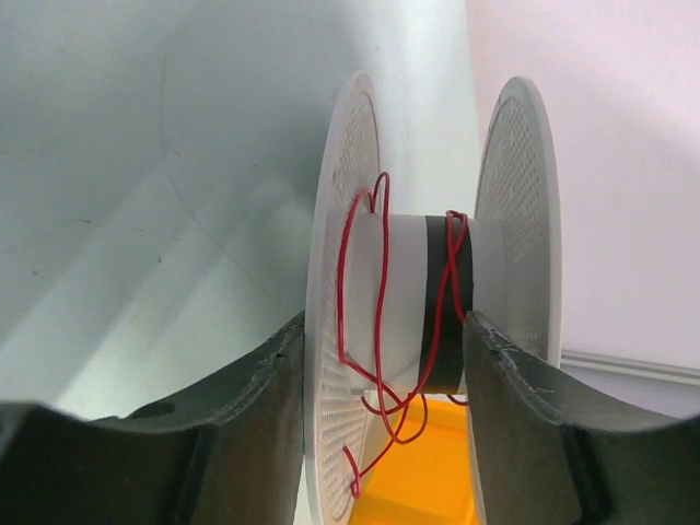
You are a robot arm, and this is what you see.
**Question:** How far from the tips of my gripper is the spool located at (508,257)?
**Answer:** The gap is 5.5 cm.

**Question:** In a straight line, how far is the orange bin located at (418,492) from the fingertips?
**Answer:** Distance is 22.1 cm.

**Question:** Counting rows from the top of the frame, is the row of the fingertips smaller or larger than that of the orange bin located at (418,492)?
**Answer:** The row number is smaller for the fingertips.

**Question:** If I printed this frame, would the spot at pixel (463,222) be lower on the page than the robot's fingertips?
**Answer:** No.

